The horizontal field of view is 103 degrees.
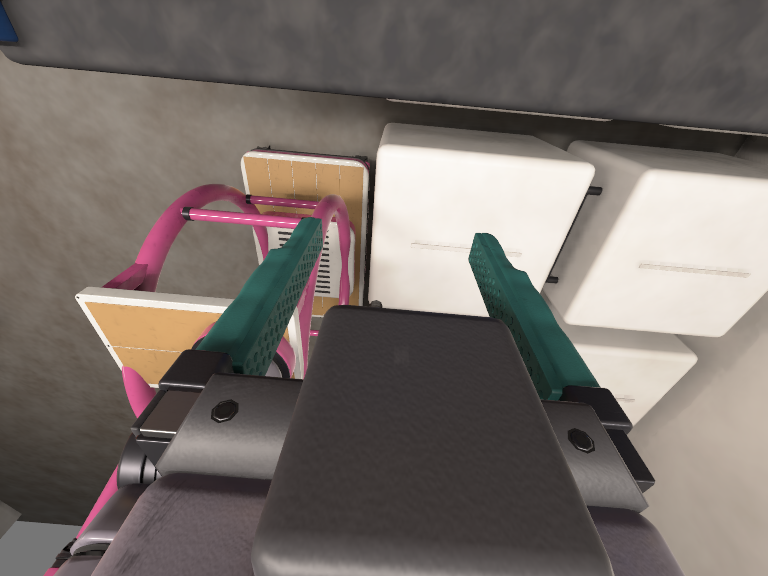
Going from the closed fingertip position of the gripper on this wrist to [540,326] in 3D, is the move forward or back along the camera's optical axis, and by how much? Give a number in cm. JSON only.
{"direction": "back", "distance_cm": 6.6}

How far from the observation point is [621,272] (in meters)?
1.02

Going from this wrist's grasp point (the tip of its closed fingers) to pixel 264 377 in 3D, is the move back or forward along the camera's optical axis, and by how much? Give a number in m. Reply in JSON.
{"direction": "back", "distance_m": 0.102}

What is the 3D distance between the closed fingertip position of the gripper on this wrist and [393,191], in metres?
0.77

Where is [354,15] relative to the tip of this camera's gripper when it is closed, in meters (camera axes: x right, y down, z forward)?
(-0.043, -0.301, 0.200)

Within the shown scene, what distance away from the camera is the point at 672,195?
0.87 m

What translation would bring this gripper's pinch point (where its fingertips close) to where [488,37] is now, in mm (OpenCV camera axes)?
(120, -280, 206)

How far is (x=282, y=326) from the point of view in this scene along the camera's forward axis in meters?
0.11

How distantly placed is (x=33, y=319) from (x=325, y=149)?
89.42 inches

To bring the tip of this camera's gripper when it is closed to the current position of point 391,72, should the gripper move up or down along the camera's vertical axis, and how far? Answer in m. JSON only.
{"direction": "up", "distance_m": 0.254}

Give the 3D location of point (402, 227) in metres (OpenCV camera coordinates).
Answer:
(0.058, -0.190, 0.959)

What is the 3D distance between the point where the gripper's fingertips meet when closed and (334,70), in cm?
35.4

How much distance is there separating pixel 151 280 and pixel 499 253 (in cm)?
73.9

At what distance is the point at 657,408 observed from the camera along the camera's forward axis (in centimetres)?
148.8

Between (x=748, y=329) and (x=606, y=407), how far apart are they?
5.604ft

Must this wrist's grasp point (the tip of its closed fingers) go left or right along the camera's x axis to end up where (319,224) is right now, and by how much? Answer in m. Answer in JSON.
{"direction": "left", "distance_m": 0.040}

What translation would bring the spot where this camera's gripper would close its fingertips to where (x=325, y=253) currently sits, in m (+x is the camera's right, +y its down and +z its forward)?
(-0.254, -0.119, 1.123)

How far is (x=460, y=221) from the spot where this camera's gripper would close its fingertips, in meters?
0.82

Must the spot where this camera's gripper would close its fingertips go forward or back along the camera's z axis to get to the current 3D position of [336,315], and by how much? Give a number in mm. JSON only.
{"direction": "back", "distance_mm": 118}

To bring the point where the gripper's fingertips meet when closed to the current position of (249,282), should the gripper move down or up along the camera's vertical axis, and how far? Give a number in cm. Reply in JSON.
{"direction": "down", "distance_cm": 2.5}
